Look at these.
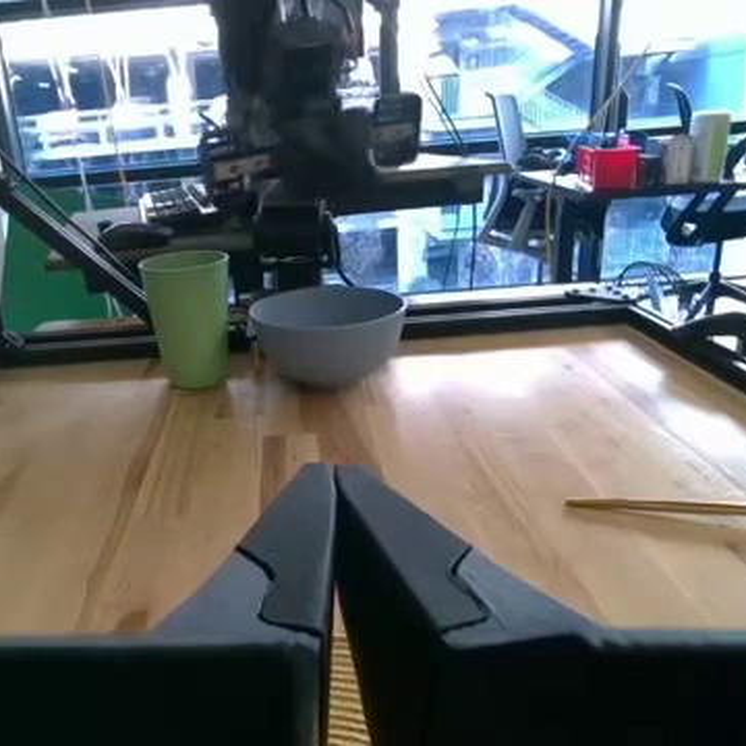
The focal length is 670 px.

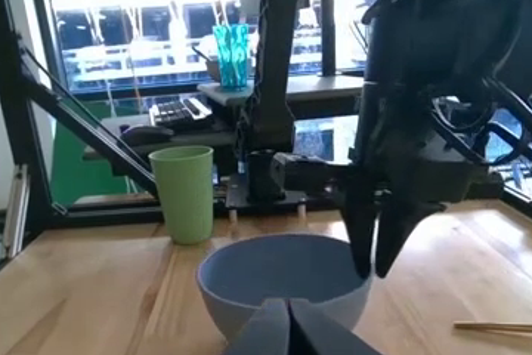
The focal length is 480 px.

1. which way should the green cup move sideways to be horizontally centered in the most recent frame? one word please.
Right.
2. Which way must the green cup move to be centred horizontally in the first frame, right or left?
Right.
